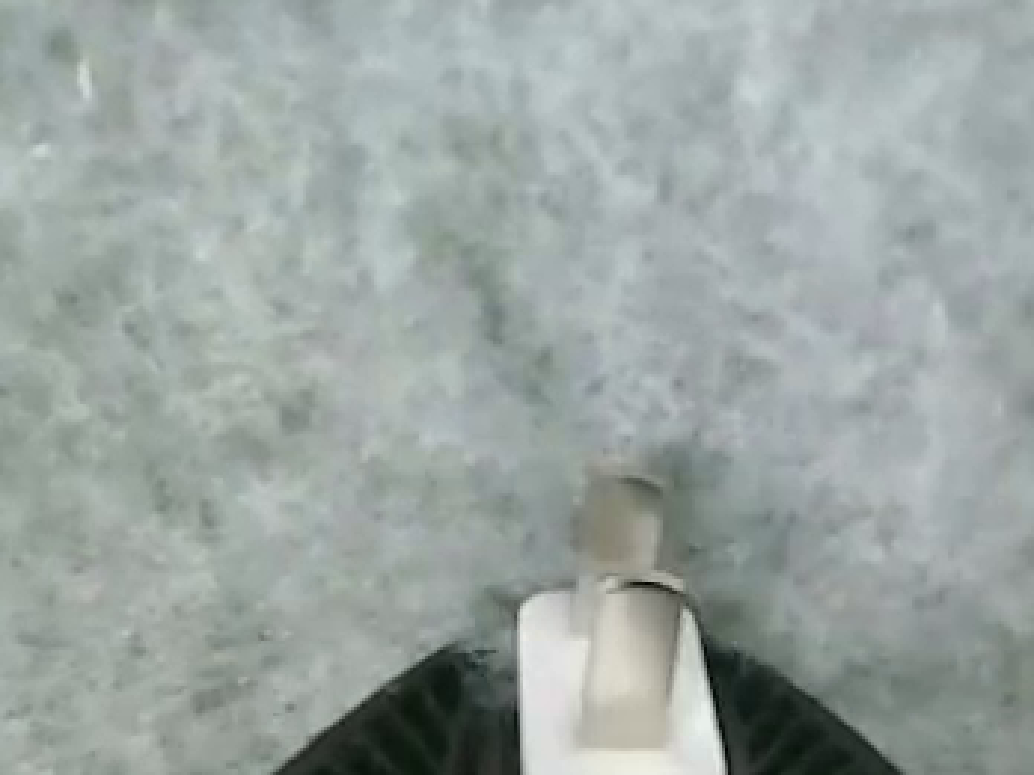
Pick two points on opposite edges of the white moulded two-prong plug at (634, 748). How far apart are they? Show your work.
Physical span ≈ 1.6 cm
Edge pixels: (522, 764), (720, 737)
Span in pixels = √((720 - 522)² + (764 - 737)²) = 200 px
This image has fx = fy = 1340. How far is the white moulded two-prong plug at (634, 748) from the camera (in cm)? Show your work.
Depth = focal length × physical span / span in pixels = 1340 × 1.6 / 200 = 10.7 cm
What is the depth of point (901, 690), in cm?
12.3
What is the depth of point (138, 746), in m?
0.12
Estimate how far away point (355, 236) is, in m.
0.10
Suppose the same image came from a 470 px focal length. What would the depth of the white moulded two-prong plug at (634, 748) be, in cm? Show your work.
Depth = focal length × physical span / span in pixels = 470 × 1.6 / 200 = 3.8 cm
